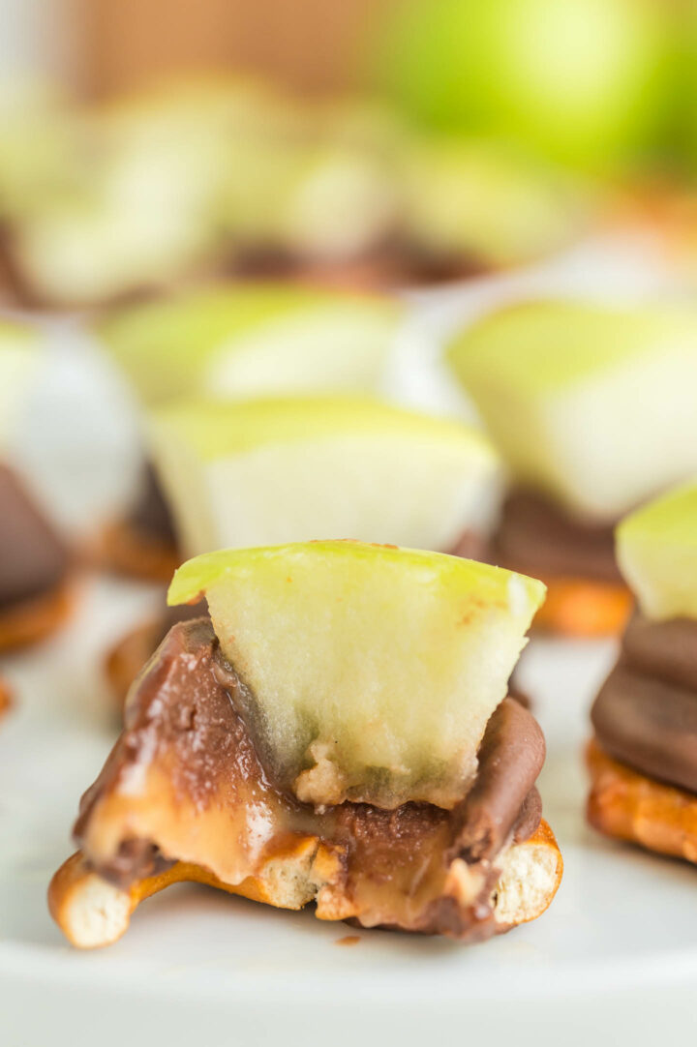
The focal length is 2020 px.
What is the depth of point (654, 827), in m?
0.13
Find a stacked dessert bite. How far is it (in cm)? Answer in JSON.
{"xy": [326, 751], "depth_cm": 11.9}
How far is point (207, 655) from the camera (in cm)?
11.8
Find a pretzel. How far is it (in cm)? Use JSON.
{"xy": [295, 888], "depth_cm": 11.8}
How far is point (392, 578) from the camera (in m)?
0.12
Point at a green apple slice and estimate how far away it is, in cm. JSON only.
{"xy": [366, 661], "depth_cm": 11.8}
